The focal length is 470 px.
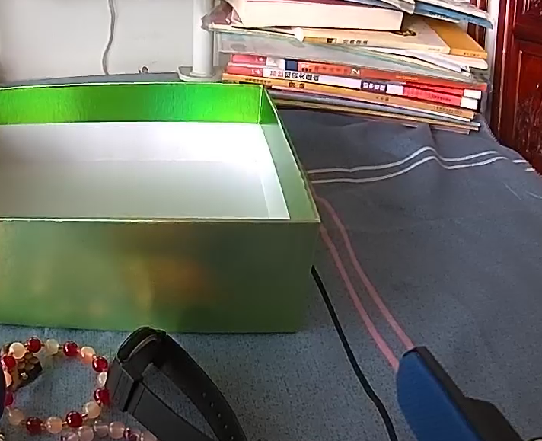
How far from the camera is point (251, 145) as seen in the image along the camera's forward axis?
400 mm

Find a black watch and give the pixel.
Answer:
(188,404)

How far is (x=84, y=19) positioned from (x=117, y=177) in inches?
14.73

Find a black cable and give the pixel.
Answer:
(372, 397)

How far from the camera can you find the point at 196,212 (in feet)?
1.109

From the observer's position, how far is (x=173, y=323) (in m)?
0.235

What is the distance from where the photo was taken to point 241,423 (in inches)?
7.97

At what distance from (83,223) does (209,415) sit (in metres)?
0.101

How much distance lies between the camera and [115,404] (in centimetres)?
20.2

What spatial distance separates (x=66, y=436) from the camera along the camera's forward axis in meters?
0.176

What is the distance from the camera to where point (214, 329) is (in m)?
0.241

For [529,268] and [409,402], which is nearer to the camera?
[409,402]

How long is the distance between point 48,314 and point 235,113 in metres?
0.230

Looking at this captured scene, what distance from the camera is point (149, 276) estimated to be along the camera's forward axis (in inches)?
8.49

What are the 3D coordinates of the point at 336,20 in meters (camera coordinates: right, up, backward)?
(0.070, 0.196, -0.434)

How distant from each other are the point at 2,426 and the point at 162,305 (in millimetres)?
101

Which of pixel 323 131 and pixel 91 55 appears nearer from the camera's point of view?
pixel 323 131

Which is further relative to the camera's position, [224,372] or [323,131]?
[323,131]

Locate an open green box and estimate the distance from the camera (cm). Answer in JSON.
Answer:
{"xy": [74, 275], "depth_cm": 20.9}

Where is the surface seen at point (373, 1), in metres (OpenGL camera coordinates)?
(0.110, 0.221, -0.435)
